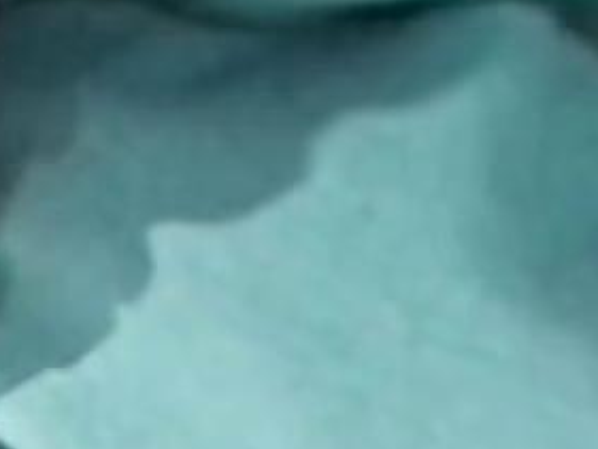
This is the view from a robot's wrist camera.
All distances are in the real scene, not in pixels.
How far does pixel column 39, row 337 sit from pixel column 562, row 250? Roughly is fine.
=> Around 2 inches
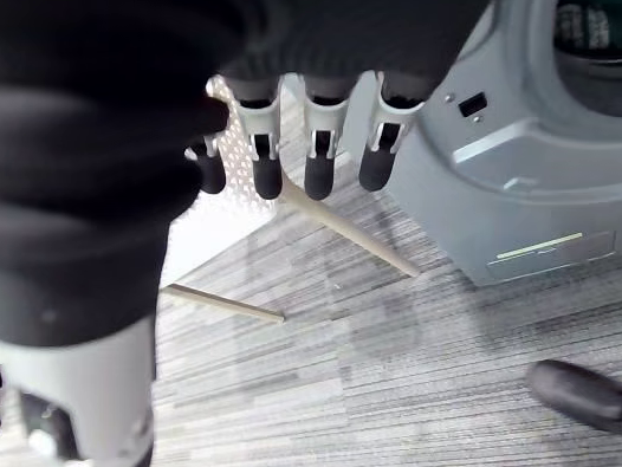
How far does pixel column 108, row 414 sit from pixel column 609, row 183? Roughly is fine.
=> Around 16 inches
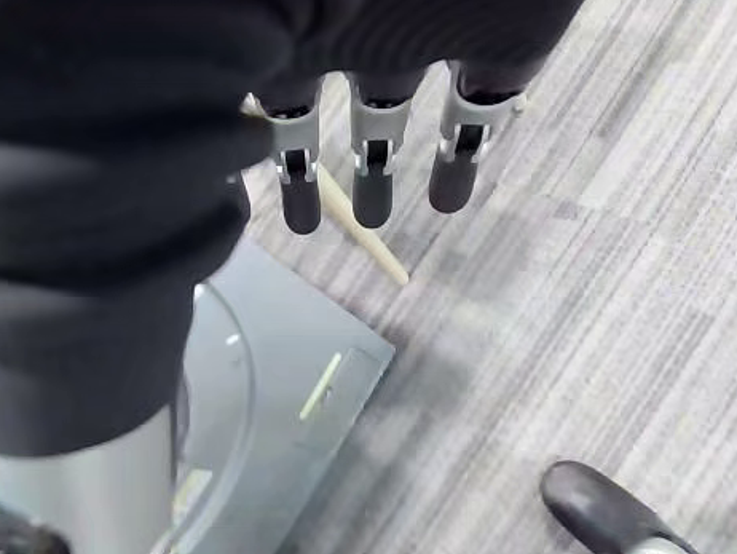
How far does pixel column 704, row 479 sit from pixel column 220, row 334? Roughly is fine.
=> Around 20 inches
